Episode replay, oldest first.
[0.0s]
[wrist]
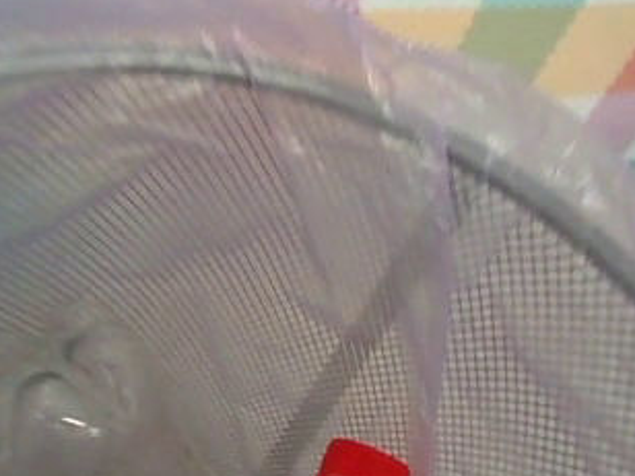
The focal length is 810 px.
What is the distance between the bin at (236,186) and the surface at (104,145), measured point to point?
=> The distance separating the bin at (236,186) and the surface at (104,145) is roughly 39 mm.
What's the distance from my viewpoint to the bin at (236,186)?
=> The distance between the lens and the bin at (236,186) is 222 mm.
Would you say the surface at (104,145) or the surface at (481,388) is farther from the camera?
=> Of the surface at (104,145) and the surface at (481,388), the one sitting further away is the surface at (481,388).
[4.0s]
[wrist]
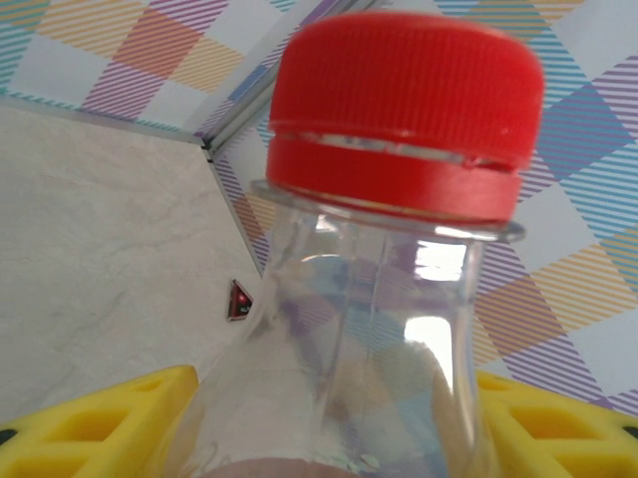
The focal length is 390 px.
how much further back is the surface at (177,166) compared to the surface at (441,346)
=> The depth of the surface at (177,166) minus the depth of the surface at (441,346) comes out to 544 mm.
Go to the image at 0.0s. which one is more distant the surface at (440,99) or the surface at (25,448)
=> Between the surface at (440,99) and the surface at (25,448), the more distant from the lens is the surface at (25,448).
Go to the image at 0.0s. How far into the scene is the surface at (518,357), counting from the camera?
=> The depth of the surface at (518,357) is 230 mm.
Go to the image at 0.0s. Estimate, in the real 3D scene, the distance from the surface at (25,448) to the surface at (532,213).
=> In the real scene, the surface at (25,448) and the surface at (532,213) are separated by 161 mm, point to point.
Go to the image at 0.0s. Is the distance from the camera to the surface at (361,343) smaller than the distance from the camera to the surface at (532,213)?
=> No.
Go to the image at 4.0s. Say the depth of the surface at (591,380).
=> Looking through the camera, the surface at (591,380) is about 491 mm away.
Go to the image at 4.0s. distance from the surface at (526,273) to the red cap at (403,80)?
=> The Euclidean distance from the surface at (526,273) to the red cap at (403,80) measures 538 mm.
